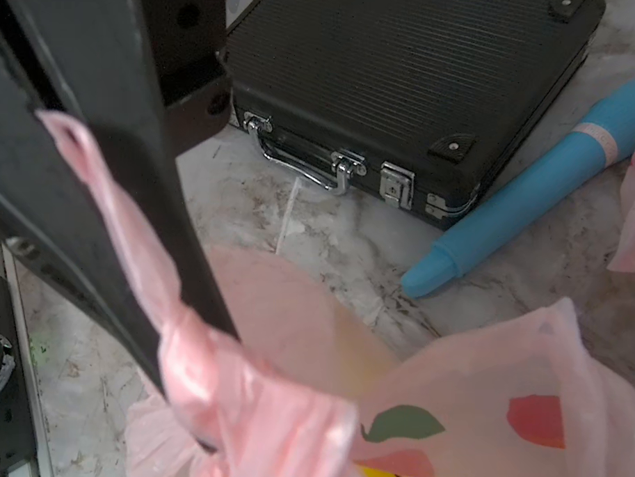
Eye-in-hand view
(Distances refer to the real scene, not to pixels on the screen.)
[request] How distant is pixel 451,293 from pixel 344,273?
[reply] 3.3in.
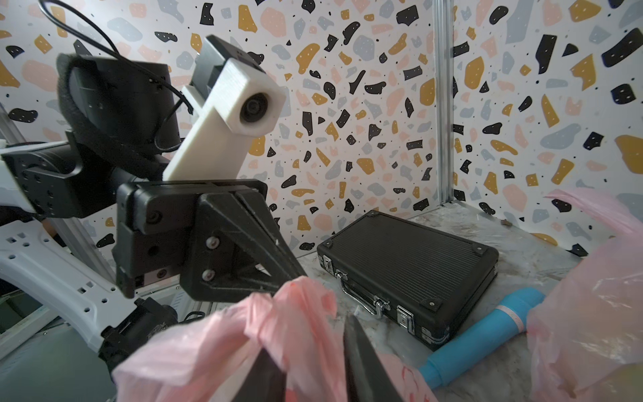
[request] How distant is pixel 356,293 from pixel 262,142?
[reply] 16.4in.
